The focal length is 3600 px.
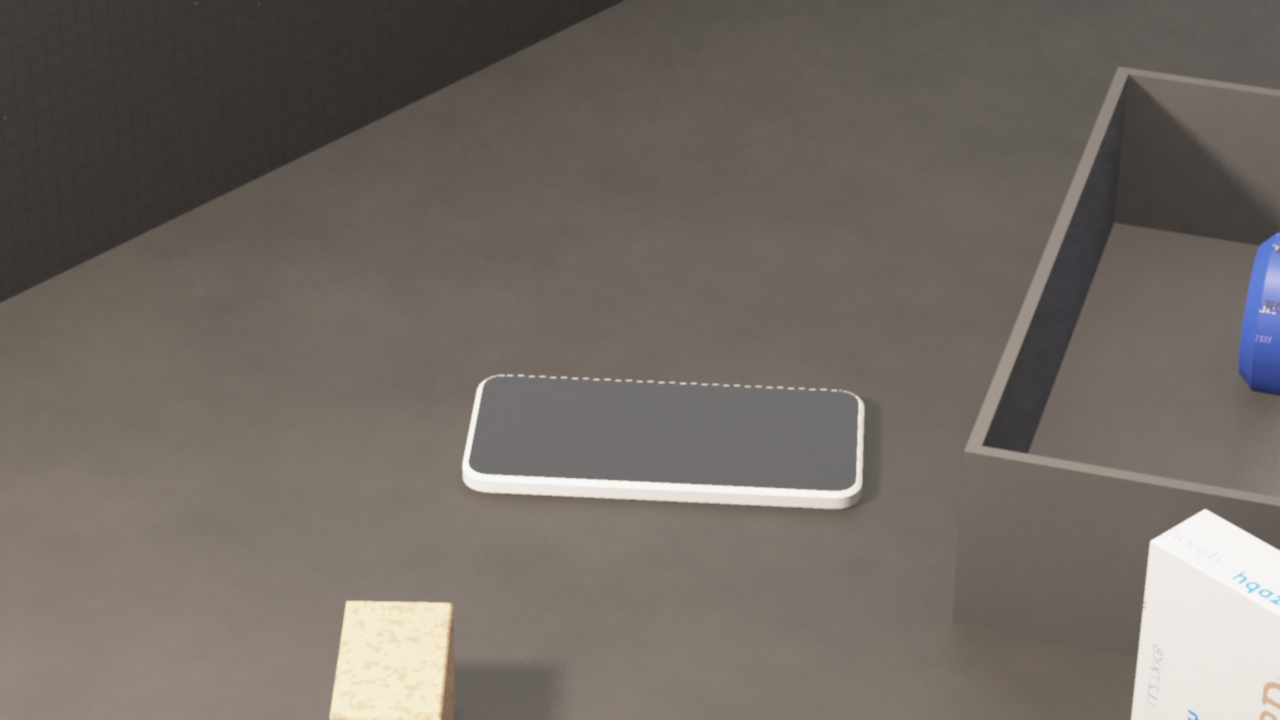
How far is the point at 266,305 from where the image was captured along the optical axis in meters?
1.479

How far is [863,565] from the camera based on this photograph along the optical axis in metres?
1.331

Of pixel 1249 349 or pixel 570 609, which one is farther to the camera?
pixel 1249 349

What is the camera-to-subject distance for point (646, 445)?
1381 millimetres

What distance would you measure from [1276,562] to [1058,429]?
22.3 centimetres

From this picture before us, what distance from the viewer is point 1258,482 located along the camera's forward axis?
1.373 metres

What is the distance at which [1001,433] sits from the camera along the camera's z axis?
1307mm

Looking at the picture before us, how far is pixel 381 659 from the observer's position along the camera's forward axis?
120.6 cm

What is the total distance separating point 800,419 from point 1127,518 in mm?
181

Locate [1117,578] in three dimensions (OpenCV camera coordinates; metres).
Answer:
(0.169, 0.077, 1.270)

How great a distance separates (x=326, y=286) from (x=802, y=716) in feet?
1.114

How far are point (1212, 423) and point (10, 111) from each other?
560 millimetres

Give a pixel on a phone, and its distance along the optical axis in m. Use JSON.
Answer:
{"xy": [666, 442], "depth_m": 1.383}

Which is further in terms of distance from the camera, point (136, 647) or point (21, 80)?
point (21, 80)

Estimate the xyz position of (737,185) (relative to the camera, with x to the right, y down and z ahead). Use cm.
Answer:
(4.2, -7.6, 156.6)

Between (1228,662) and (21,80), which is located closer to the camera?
(1228,662)

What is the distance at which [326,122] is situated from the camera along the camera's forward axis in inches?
69.59

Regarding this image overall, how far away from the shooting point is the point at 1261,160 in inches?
59.08
